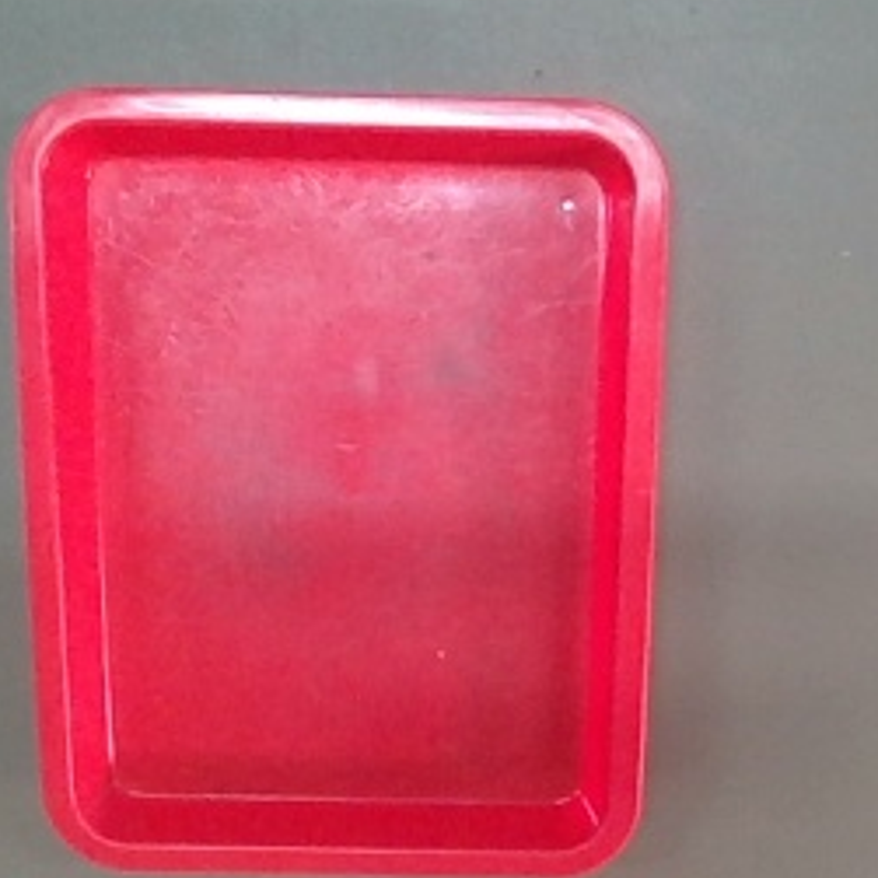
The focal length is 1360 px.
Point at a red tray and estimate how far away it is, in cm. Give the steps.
Location: (341, 341)
Opposite edges: (327, 868), (341, 98)
Apparent size = √((341 - 327)² + (868 - 98)²) = 770 px
True size ≈ 33.0 cm
Depth = focal length × true size / apparent size = 1360 × 33.0 / 770 = 58.3 cm
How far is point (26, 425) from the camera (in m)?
0.56
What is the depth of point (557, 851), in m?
0.60
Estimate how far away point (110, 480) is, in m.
0.59
